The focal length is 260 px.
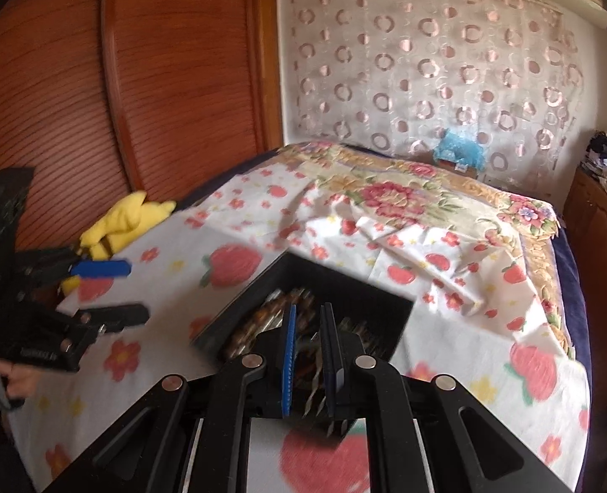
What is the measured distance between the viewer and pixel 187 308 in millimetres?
265

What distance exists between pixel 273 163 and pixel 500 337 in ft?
3.562

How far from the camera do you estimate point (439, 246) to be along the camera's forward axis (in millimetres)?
722

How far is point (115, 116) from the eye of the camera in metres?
0.586

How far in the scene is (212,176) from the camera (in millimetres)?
1074

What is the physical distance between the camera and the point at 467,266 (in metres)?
0.628

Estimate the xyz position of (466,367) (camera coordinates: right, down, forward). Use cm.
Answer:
(15.2, 11.3, 18.8)

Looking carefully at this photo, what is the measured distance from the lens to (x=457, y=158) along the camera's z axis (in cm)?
148.7

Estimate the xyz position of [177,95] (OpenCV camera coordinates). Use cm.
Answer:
(-47.1, -56.3, 76.4)

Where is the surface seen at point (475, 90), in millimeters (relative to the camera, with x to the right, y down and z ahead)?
(1164, -1065, 1227)

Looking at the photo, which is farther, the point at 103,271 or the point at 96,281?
the point at 96,281

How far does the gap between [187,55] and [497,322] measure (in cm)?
128.3

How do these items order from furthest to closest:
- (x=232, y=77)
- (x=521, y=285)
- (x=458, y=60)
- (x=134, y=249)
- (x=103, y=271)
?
1. (x=458, y=60)
2. (x=232, y=77)
3. (x=521, y=285)
4. (x=134, y=249)
5. (x=103, y=271)

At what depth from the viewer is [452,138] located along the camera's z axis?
152.7 cm

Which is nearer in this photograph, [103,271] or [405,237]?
[103,271]

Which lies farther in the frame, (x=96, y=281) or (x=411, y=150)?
(x=411, y=150)

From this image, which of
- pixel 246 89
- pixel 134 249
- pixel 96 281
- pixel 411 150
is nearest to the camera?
pixel 96 281

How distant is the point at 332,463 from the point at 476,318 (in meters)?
0.529

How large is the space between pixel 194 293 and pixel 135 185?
71.2cm

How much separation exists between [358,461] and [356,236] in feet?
2.215

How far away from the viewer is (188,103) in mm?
823

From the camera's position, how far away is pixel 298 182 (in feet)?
3.378

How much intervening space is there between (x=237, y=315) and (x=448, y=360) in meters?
0.198
